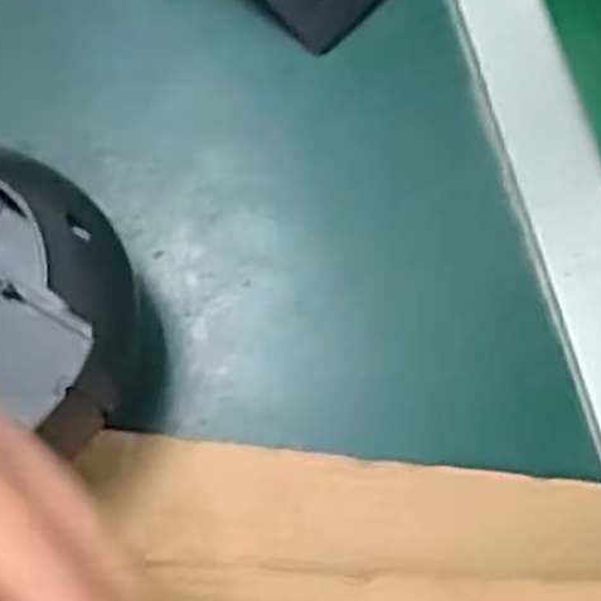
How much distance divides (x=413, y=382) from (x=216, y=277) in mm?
96

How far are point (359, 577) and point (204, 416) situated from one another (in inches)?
3.58

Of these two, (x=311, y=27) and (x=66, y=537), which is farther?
(x=311, y=27)

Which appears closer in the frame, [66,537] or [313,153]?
[66,537]

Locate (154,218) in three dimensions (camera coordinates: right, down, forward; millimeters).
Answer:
(-65, -36, 452)

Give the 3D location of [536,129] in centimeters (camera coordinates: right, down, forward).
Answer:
(10.7, -7.8, 45.2)

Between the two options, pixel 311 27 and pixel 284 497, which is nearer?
pixel 284 497

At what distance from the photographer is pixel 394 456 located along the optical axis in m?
0.42

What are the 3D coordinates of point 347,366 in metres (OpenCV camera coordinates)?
(0.020, 0.028, 0.429)

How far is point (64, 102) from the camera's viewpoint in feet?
1.59

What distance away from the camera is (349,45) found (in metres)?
0.47

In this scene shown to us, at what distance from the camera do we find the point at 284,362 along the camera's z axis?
1.410 feet

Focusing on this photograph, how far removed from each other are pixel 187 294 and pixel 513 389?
0.14 meters

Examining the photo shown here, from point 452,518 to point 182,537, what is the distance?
0.355 feet

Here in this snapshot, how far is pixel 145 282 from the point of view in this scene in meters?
0.44

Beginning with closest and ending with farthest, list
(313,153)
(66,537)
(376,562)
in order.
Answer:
(66,537) → (376,562) → (313,153)

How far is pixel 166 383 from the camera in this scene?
43.0 cm

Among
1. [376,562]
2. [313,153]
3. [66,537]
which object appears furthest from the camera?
[313,153]

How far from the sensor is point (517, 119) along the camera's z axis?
0.46 meters

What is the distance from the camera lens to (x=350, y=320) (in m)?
0.43

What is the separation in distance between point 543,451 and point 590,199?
112 millimetres

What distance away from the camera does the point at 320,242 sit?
44.5 cm

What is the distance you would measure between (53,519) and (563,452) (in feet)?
0.88
